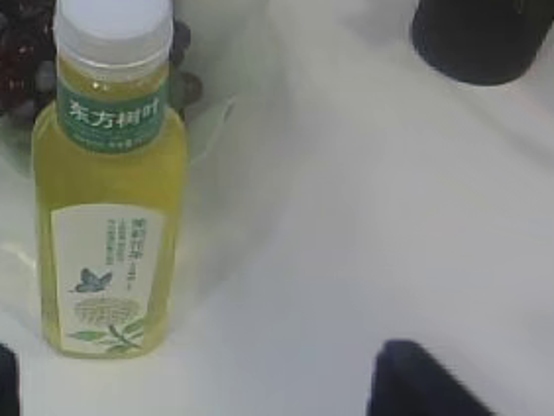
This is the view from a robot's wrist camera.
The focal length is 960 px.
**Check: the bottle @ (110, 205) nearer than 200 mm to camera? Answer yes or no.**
No.

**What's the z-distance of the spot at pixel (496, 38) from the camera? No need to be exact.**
About 587 mm.

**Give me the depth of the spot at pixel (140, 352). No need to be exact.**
Approximately 463 mm.

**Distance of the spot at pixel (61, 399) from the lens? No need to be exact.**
Close to 448 mm.

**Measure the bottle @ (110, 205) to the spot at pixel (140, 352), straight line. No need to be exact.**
My estimate is 123 mm.

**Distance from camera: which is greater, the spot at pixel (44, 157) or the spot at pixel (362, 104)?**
The spot at pixel (362, 104) is farther.

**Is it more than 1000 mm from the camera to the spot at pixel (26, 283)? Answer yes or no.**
No.

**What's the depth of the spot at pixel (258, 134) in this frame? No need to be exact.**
The camera is 564 mm from the spot at pixel (258, 134).

